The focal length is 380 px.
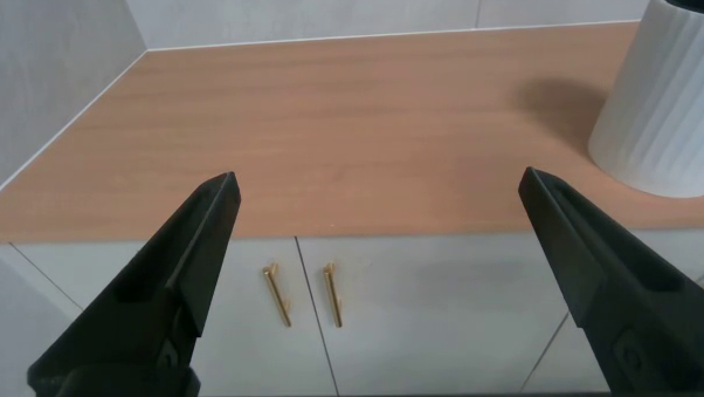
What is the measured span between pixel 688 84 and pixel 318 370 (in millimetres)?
794

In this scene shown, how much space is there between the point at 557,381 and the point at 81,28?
4.049 ft

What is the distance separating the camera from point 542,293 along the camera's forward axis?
1.859 feet

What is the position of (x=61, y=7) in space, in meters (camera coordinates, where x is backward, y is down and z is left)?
(-0.663, -0.337, 0.513)

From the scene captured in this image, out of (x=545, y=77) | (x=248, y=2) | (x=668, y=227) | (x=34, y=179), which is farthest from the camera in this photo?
(x=248, y=2)

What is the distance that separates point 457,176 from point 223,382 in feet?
2.62

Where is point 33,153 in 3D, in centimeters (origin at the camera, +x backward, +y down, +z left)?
(-61.0, -7.2, 51.9)

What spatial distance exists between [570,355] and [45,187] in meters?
0.95

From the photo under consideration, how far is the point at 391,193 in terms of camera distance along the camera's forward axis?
48.1cm

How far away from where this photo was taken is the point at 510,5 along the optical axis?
33.25 inches

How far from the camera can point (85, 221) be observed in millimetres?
484

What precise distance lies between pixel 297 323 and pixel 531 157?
1.518 ft

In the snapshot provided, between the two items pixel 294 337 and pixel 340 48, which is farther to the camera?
pixel 340 48

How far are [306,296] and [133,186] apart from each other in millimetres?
296

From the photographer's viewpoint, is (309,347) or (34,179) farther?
(309,347)

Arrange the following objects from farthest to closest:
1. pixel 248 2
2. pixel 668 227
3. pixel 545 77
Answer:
1. pixel 248 2
2. pixel 545 77
3. pixel 668 227

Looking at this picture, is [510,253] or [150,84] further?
[150,84]

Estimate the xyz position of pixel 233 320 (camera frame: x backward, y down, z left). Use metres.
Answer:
(-0.659, 0.212, 0.207)

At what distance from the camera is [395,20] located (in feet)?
2.87

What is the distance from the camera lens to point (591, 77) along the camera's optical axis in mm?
684

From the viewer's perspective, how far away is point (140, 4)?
33.77 inches

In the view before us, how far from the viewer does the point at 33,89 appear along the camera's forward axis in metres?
0.61

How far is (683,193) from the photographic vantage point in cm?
44.4
